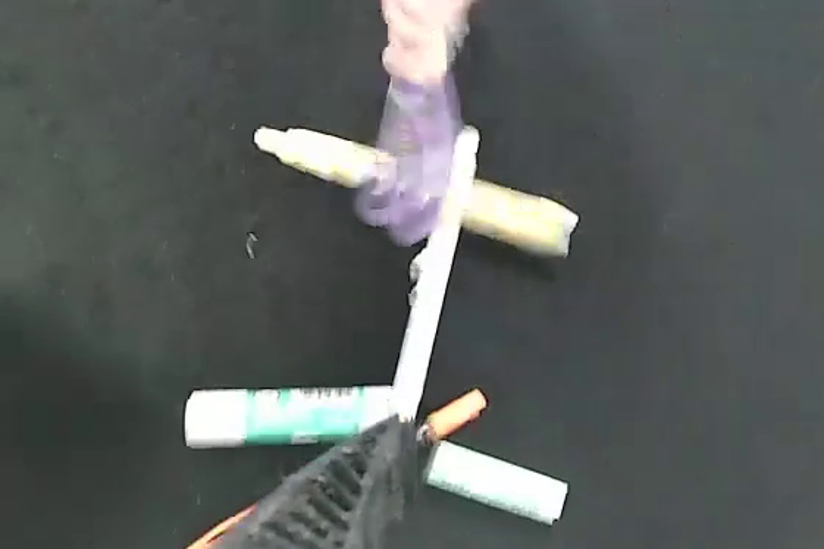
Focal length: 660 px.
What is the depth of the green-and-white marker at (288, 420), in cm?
27.4
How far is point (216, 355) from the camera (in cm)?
27.8
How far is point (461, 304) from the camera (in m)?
0.30
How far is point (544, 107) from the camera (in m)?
0.32
